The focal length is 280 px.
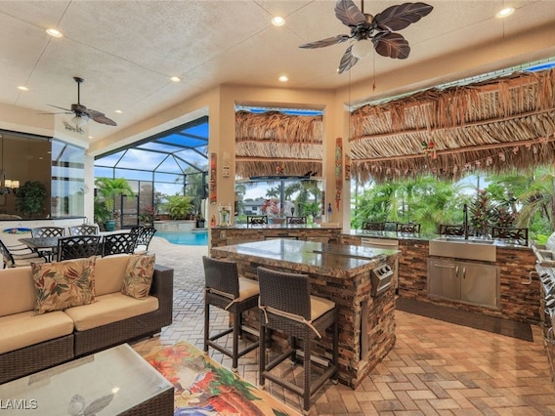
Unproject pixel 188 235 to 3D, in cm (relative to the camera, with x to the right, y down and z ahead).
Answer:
(-451, 141, 1408)

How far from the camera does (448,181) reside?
15.5 feet

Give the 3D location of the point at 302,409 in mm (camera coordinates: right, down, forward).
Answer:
(180, 1443, 1973)

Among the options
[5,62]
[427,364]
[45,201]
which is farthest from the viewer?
[45,201]

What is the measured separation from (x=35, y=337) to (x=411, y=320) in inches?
152

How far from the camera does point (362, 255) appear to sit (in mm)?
2589

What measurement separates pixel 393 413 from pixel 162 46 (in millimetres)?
5021

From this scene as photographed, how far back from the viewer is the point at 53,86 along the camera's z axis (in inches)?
220

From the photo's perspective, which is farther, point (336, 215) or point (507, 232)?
point (336, 215)

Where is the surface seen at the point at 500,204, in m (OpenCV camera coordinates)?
(3.82, -0.06, 4.64)

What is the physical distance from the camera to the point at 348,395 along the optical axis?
2115 mm

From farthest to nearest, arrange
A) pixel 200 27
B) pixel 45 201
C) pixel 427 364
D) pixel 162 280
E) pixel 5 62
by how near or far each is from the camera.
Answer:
pixel 45 201, pixel 5 62, pixel 200 27, pixel 162 280, pixel 427 364

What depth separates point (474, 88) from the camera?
4.25 m

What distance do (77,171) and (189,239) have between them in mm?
5143

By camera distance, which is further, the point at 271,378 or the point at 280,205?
the point at 280,205

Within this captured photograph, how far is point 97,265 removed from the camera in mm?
2990

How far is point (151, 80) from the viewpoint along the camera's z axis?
5264 millimetres

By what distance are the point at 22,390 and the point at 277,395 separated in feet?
5.29

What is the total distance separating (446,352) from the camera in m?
2.73

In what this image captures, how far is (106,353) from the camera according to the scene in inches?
80.1

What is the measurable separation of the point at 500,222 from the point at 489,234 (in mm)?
257

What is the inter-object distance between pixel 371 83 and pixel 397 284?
3.60 m
